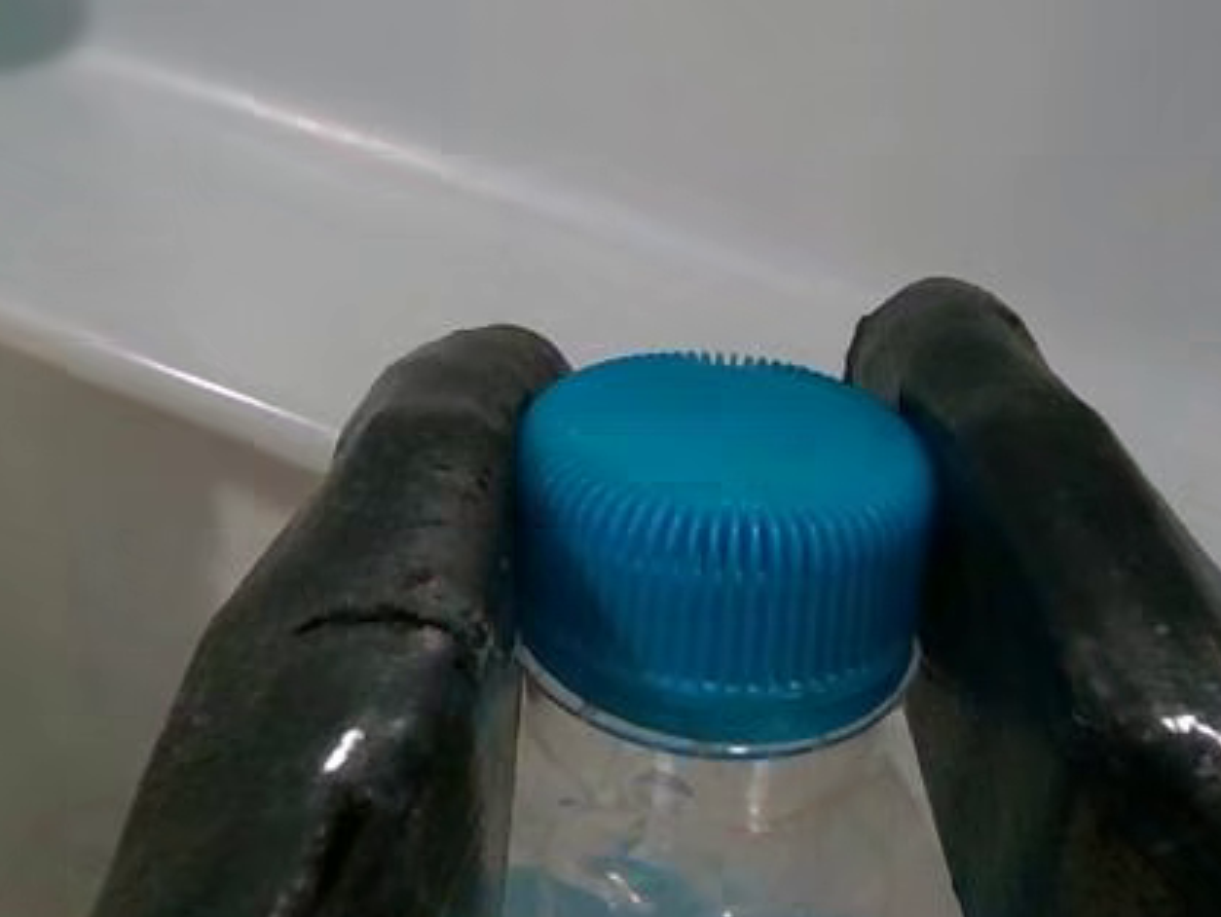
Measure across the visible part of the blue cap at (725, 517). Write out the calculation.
Actual span ≈ 2.8 cm
Opposite edges: (720, 743), (730, 361)
Apparent span = sqrt((730 - 720)^2 + (743 - 361)^2) = 382 px
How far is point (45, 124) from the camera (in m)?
0.195
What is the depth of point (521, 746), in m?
0.078
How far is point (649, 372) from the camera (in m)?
0.088
